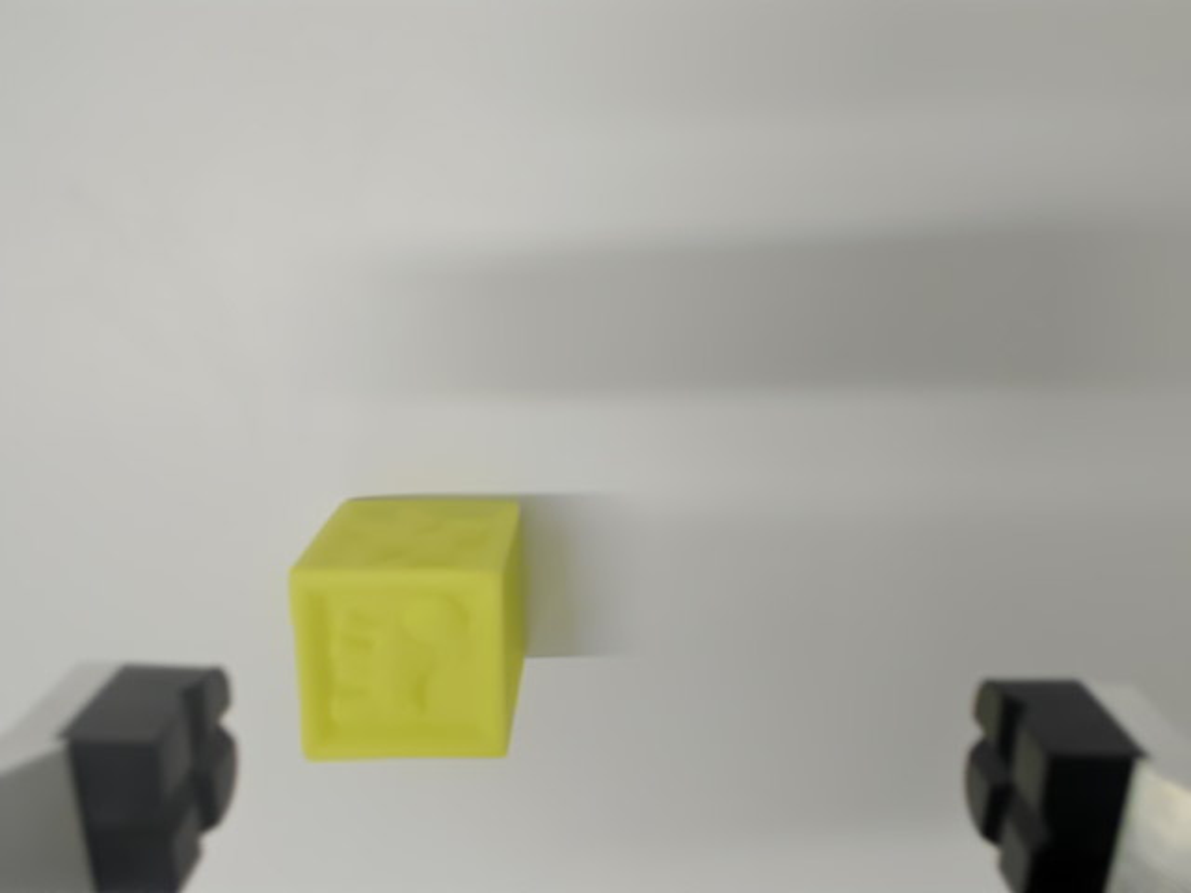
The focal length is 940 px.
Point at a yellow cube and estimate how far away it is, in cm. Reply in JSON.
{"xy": [406, 585], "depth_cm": 24.3}
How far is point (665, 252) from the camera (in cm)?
26.9
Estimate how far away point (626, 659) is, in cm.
30.0
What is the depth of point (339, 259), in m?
0.269
